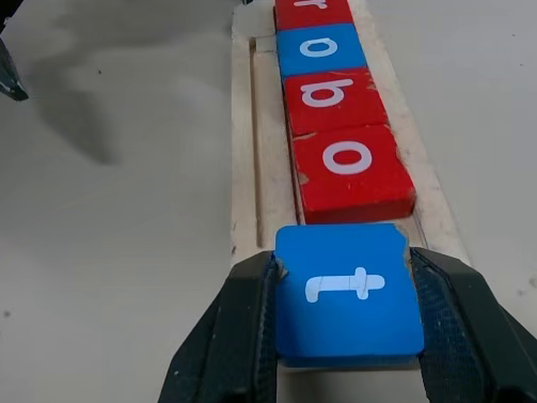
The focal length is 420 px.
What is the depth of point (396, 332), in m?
0.085
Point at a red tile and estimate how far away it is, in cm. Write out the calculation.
Position in the image: (352, 176)
Edge pixels: (300, 183), (405, 169)
Apparent span = √((405 − 300)² + (183 − 169)²) = 106 px
Physical span ≈ 2.8 cm
Distance from the camera = focal length × physical span / apparent span = 420 × 2.8 / 106 = 11.1 cm
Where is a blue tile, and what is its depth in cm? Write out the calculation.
Position in the image: (321, 48)
Edge pixels: (279, 54), (360, 44)
Apparent span = √((360 − 279)² + (54 − 44)²) = 82 px
Physical span ≈ 3.0 cm
Distance from the camera = focal length × physical span / apparent span = 420 × 3.0 / 82 = 15.4 cm
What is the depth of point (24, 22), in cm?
20.0
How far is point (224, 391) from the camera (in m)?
0.058
